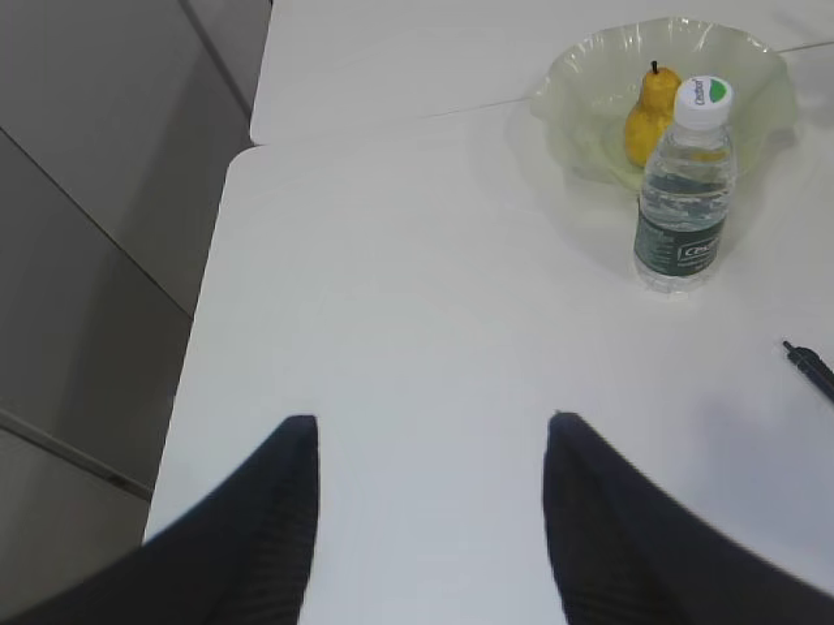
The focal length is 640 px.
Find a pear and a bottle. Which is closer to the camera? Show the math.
Pear: pixel (647, 123), depth ~ 54.7 cm
Bottle: pixel (691, 168), depth ~ 41.2 cm
Depths: 41.2 < 54.7
Closer to the camera: bottle
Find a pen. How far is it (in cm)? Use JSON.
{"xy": [809, 363], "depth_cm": 44.8}
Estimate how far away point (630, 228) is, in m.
0.555
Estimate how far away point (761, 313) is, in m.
0.485
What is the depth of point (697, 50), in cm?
61.4
